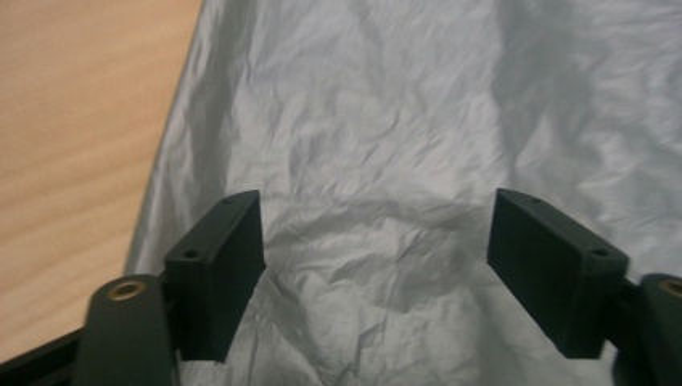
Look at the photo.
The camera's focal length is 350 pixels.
- Range to point (x=150, y=172)?
- Point (x=150, y=172) lies at roughly 13.7cm from the camera.
- How far from the camera would you say point (x=570, y=82) is?
- The picture puts point (x=570, y=82) at a depth of 15.3cm.
- Range to point (x=357, y=42)?
- The distance between the lens and point (x=357, y=42) is 15.9cm.
- Camera-wise, point (x=37, y=105) or point (x=412, y=304), which is closer?
- Of the two, point (x=37, y=105) and point (x=412, y=304), the one nearest the camera is point (x=412, y=304).
- What depth does the camera see point (x=370, y=118) at?
- The estimated depth of point (x=370, y=118) from the camera is 14.6cm.
- Give me the depth of point (x=325, y=151).
- The estimated depth of point (x=325, y=151) from the camera is 14.0cm.
